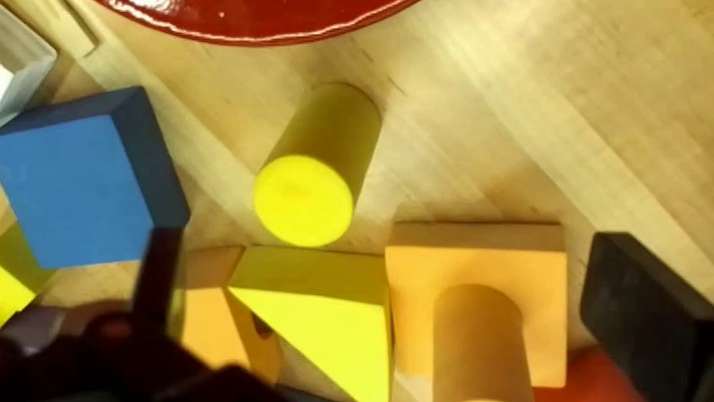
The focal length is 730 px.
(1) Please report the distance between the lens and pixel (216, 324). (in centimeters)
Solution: 35.2 cm
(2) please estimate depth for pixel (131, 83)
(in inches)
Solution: 13.4 in
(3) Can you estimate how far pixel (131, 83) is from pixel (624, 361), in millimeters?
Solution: 260 mm
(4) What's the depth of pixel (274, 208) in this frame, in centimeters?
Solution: 26.9 cm
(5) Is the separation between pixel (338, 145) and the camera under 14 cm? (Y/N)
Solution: N
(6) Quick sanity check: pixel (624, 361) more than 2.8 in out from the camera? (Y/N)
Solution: Y
